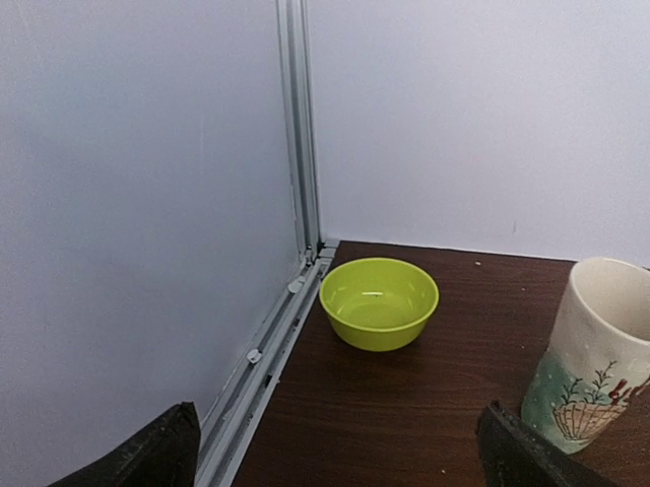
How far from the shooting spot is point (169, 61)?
19.3 cm

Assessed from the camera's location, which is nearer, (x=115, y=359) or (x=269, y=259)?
(x=115, y=359)

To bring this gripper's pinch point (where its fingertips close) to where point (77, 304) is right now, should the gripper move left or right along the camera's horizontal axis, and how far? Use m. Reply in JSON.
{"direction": "left", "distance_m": 0.142}

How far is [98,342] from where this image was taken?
165mm

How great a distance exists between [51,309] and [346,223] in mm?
431

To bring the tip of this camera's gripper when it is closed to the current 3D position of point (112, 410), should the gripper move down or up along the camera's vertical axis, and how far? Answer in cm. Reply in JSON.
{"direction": "down", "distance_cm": 4.9}

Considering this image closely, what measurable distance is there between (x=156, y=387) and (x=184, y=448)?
16.8cm

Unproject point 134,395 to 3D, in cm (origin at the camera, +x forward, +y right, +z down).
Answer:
(19.4, -13.8, 9.7)

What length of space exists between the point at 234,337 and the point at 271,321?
0.213 ft

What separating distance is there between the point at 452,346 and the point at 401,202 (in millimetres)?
235

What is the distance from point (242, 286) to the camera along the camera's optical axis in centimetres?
34.7

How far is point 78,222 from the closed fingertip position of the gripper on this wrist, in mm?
162

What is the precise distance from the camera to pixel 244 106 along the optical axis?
1.009ft

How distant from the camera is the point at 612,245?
412 mm

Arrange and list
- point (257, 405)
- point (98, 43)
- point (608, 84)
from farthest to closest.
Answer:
point (608, 84) > point (257, 405) > point (98, 43)

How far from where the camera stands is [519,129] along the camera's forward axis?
385 mm

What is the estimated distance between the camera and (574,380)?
0.169m

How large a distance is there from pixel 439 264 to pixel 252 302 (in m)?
0.248

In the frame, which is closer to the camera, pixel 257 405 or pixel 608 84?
pixel 257 405

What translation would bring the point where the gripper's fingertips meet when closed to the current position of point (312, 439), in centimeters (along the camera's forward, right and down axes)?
(14.9, -1.9, 9.5)

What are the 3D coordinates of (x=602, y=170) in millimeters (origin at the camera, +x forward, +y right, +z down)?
(372, 379, -117)

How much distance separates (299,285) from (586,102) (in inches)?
18.42

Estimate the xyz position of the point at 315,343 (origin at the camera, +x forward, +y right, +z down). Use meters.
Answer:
(0.337, -0.020, 0.091)

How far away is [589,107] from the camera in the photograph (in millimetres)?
339

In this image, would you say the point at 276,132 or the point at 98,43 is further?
the point at 276,132

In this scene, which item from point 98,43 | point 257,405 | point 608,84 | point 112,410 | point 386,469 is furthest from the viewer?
point 608,84

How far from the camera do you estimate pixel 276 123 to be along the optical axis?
0.394 m
